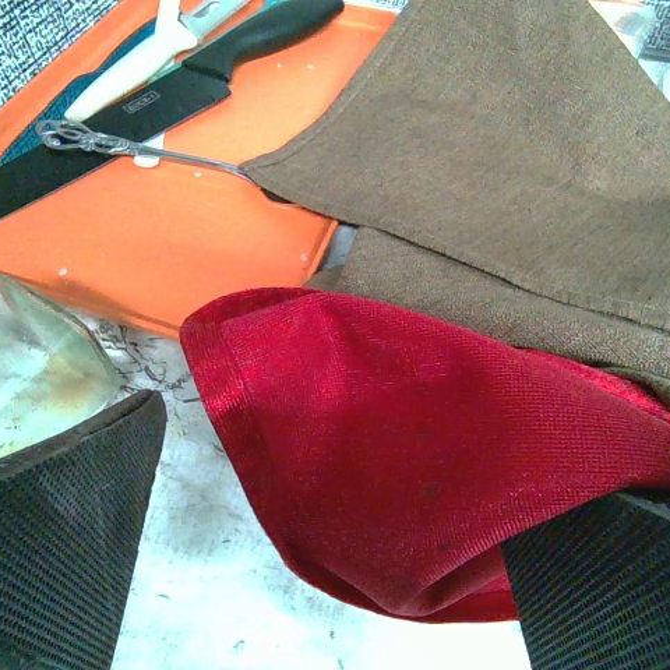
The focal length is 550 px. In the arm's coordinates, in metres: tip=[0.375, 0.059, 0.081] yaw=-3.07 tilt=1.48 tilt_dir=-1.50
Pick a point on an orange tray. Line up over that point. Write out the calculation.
Orange tray: pixel (134, 244)
Where the gripper would land: (301, 494)
Offset right in the picture ≈ -0.088 m
Offset up in the picture ≈ 0.128 m
Picture right, in the arm's axes = (cos(yaw), sin(yaw)) = (cos(-3.07), sin(-3.07)) = (-0.997, -0.072)
Picture up, in the arm's axes = (-sin(yaw), cos(yaw)) = (0.072, -0.997)
Move = offset right * picture right + offset up * picture up = -0.088 * (-0.997, -0.072) + 0.128 * (0.072, -0.997) = (0.097, -0.121) m
Goal = tip + move = (0.375, 0.059) + (0.097, -0.121) = (0.472, -0.062) m
Distance to move = sqrt(0.097^2 + (-0.121)^2) = 0.155 m
Lined up already (within 0.02 m)? 0.155 >= 0.02, so no
